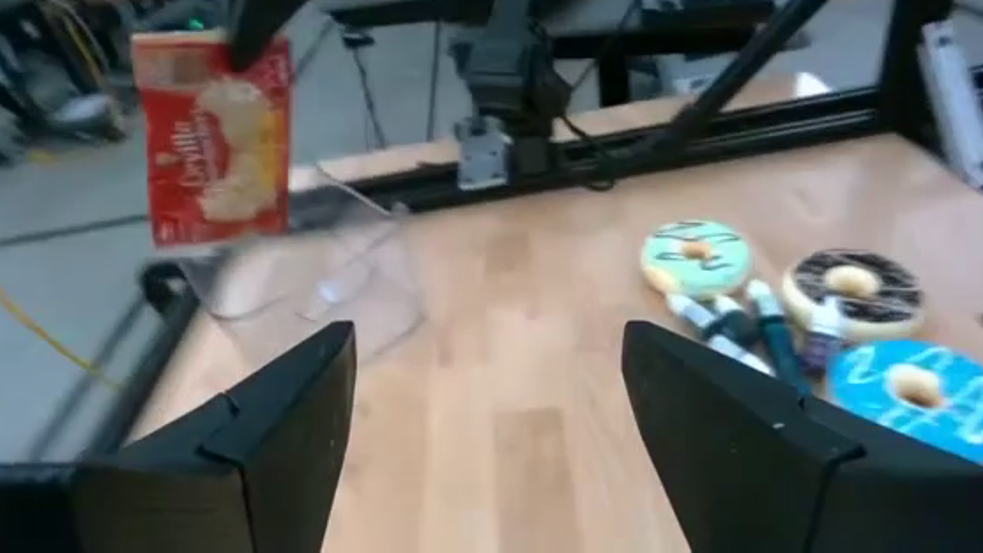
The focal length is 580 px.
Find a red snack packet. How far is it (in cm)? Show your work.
Position in the image: (218, 140)
Edge pixels: (208, 31), (227, 239)
Span in the image = √((227 − 208)² + (239 − 31)²) = 209 px
Actual span ≈ 15.0 cm
Depth = focal length × actual span ÷ span in the image = 580 × 15.0 ÷ 209 = 41.6 cm
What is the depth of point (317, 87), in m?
3.75
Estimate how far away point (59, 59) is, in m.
4.20
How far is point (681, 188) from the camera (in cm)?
57.5
